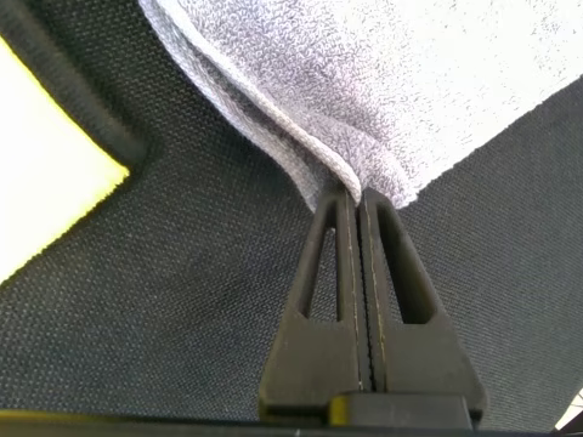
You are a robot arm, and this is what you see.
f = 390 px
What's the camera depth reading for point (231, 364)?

approx. 139 mm

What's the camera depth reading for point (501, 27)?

approx. 151 mm

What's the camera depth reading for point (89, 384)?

approx. 123 mm

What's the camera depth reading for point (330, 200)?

approx. 117 mm

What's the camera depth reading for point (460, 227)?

approx. 170 mm

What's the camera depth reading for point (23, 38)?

approx. 102 mm

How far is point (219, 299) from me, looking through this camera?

approx. 134 mm

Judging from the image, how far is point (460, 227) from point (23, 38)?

approx. 166 mm

